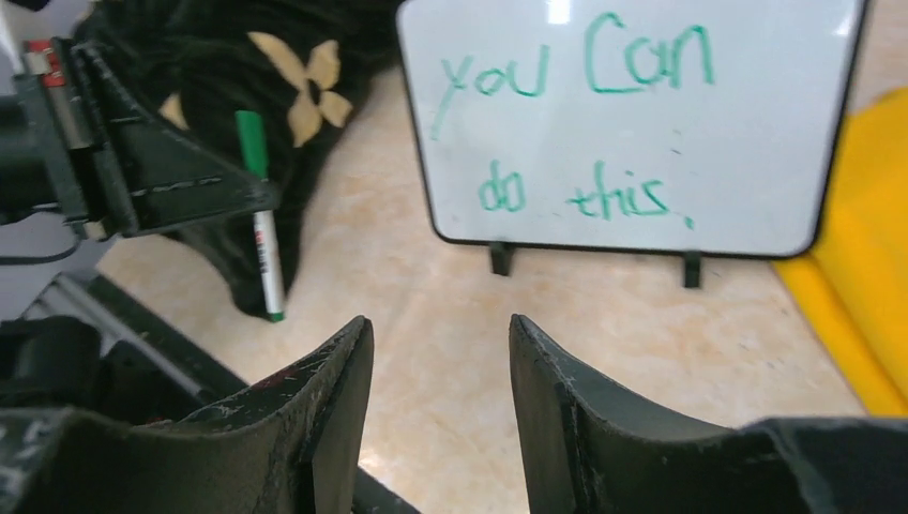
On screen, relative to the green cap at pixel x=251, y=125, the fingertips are lower.
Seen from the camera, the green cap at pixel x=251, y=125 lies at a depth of 10.9 in.
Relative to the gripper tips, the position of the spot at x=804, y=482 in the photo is lower.
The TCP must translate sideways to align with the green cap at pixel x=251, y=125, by 4.6 in left.
